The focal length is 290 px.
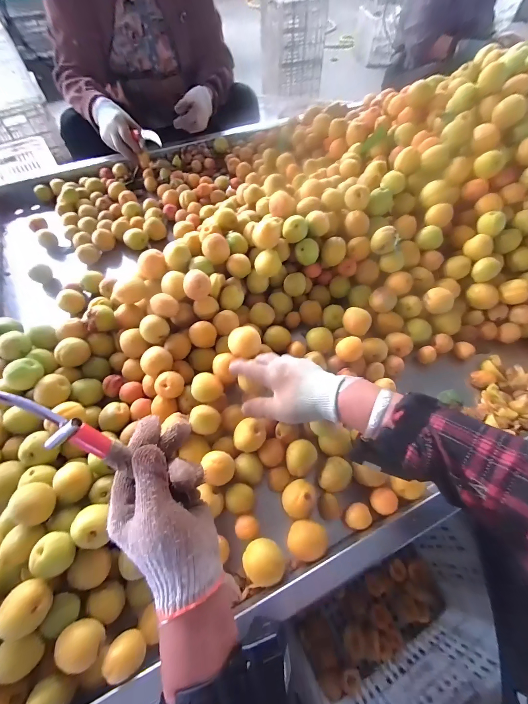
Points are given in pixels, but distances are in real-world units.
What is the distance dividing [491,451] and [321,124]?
86.3cm

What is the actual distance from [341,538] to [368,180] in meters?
0.634

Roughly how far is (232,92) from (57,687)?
4.243 feet

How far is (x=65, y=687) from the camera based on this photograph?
278 mm

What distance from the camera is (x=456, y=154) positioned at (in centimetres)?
53.2

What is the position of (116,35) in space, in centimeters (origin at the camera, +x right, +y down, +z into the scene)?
(-40.3, -86.5, 79.4)

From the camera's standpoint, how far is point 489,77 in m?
0.508

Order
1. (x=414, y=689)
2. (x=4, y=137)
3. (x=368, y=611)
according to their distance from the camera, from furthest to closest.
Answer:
1. (x=4, y=137)
2. (x=368, y=611)
3. (x=414, y=689)

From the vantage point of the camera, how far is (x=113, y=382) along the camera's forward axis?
46.1cm

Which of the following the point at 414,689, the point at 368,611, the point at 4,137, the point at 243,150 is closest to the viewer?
the point at 414,689

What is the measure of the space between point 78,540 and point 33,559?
41 millimetres

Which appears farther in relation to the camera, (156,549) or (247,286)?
(247,286)

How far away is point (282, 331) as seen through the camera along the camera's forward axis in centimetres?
51.0

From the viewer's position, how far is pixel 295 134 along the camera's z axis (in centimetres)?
77.1

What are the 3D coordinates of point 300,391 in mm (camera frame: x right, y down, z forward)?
(42, 45, 336)

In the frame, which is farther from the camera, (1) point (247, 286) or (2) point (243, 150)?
(2) point (243, 150)

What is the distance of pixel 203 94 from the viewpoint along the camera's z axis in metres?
0.807

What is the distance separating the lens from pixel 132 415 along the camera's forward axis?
1.427ft

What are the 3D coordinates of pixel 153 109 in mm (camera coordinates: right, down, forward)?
(-366, -801, 960)

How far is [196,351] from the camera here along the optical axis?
19.10 inches

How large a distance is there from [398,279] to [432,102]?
0.422 meters

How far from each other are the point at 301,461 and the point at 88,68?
1.166m
